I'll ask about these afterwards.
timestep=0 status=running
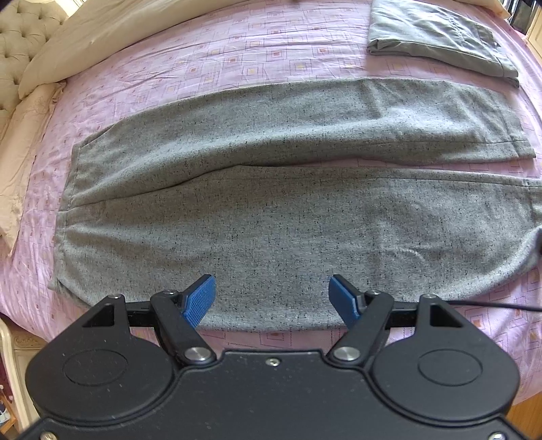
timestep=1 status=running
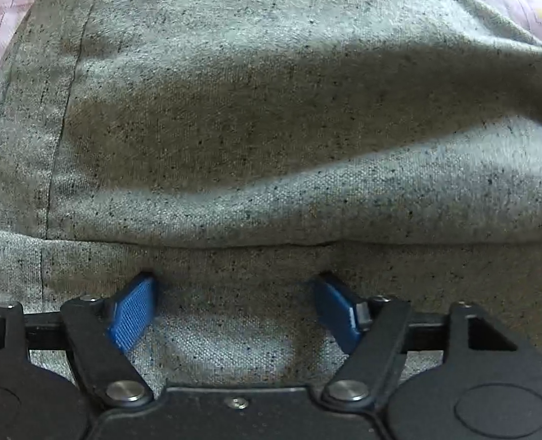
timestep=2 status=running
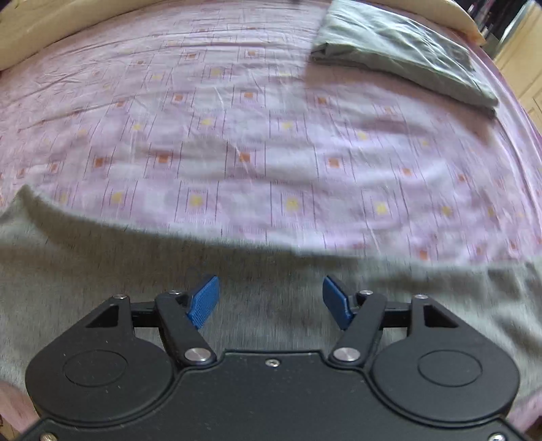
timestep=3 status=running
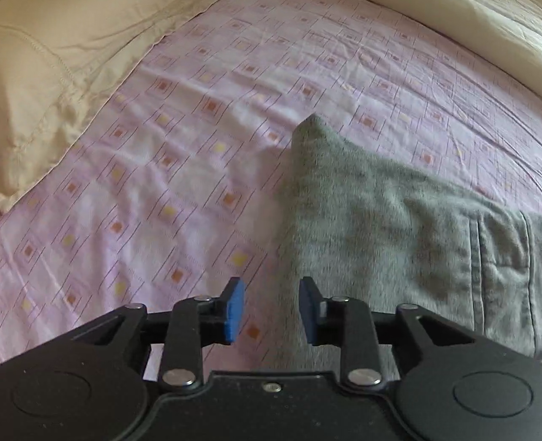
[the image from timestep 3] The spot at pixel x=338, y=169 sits 275 millimeters from the camera.
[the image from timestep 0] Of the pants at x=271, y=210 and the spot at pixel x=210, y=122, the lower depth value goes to the pants at x=271, y=210.
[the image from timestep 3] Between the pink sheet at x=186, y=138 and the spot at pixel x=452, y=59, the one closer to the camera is the pink sheet at x=186, y=138.
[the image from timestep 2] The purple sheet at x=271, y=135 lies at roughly 231 millimeters from the camera.
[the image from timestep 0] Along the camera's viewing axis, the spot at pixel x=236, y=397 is 47 millimeters out.
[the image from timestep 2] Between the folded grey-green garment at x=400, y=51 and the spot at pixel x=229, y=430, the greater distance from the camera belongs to the folded grey-green garment at x=400, y=51.
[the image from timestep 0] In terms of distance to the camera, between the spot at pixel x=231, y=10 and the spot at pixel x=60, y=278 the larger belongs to the spot at pixel x=231, y=10.
